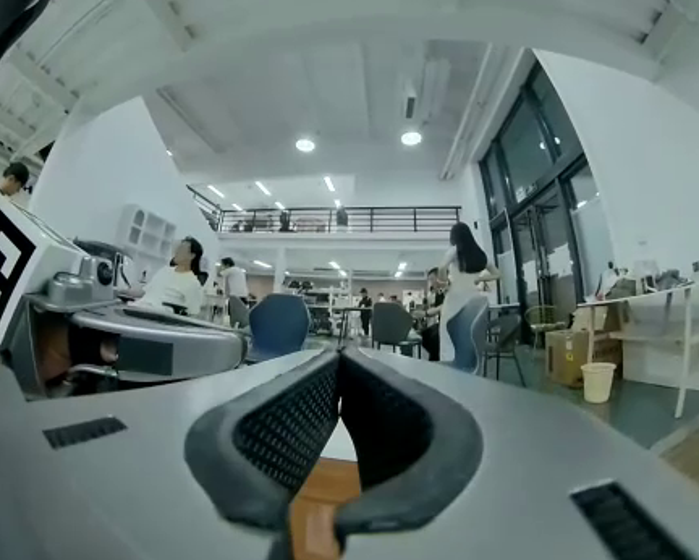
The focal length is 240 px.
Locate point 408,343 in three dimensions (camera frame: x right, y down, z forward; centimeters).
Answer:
(56.0, 62.3, 233.6)

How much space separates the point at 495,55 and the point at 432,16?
342.9 cm

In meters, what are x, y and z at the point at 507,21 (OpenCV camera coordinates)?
(1.000, -1.480, 0.784)

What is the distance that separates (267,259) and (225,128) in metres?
3.80

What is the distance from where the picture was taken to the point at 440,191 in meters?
6.35

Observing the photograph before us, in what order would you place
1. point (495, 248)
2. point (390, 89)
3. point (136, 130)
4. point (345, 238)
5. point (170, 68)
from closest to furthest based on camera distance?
point (170, 68) → point (136, 130) → point (390, 89) → point (495, 248) → point (345, 238)

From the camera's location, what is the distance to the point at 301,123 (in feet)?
16.14

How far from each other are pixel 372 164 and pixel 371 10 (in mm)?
5644

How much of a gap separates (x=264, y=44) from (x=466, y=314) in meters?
2.13

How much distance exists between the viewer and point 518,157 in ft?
12.16

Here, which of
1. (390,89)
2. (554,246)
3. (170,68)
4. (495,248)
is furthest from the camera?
(495,248)

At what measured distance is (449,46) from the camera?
9.232ft

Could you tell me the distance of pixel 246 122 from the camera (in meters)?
4.78

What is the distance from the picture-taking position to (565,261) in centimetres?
290.1

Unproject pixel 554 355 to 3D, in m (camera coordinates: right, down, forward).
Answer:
(1.971, 0.830, 2.007)

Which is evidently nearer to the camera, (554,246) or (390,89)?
(554,246)

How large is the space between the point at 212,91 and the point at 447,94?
5.17 m

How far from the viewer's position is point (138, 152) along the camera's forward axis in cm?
251.6

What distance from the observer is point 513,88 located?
116.94 inches

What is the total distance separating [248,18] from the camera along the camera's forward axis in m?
0.92

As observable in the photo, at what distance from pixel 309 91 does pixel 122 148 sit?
3.70 m

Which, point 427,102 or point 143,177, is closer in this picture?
point 143,177

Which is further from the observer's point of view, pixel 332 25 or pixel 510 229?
pixel 510 229
